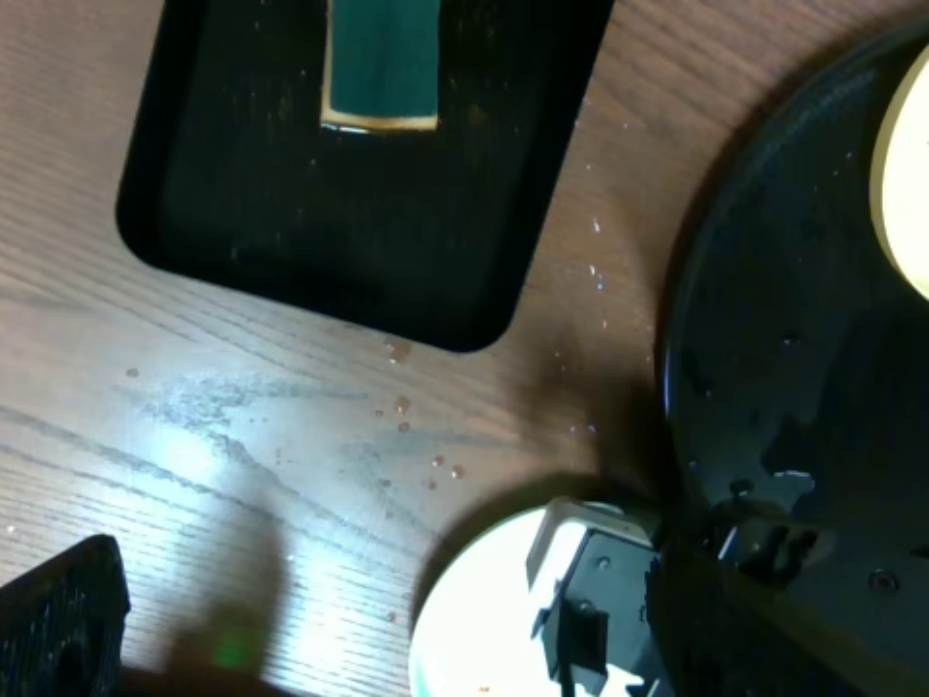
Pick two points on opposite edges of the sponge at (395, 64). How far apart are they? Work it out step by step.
True span: about 5.1 cm
Opposite edges: (326, 64), (438, 64)
Span in the image = 438 - 326 = 112 px
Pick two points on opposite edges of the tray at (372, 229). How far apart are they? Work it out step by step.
True span: about 20.4 cm
Opposite edges: (149, 69), (553, 182)
Span in the image = sqrt((553 - 149)^2 + (182 - 69)^2) = 420 px
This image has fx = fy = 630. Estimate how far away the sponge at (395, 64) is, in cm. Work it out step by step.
Depth = focal length * true span / span in the image = 630 * 5.1 / 112 = 28.7 cm
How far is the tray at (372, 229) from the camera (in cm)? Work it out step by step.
Depth = focal length * true span / span in the image = 630 * 20.4 / 420 = 30.6 cm
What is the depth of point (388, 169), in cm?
31.7
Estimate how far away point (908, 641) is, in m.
0.163
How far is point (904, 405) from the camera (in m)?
0.368
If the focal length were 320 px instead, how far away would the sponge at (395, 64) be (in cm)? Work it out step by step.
Depth = focal length * true span / span in the image = 320 * 5.1 / 112 = 14.6 cm
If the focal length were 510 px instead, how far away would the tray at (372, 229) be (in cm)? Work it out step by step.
Depth = focal length * true span / span in the image = 510 * 20.4 / 420 = 24.8 cm
